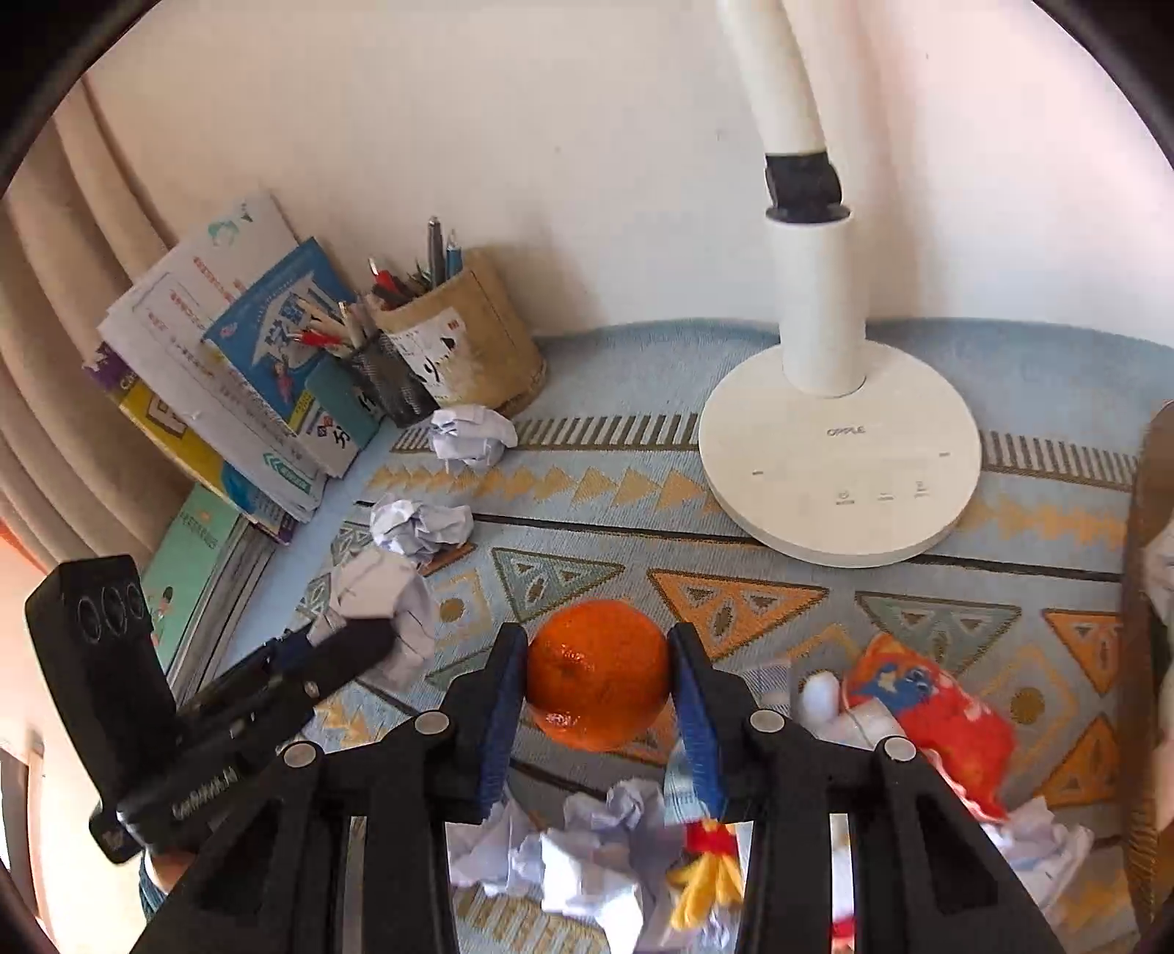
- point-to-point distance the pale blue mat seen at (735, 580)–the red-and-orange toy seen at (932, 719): 11.0 centimeters
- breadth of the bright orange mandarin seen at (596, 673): 3.6 centimeters
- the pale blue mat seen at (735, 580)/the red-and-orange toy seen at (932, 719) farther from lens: the pale blue mat
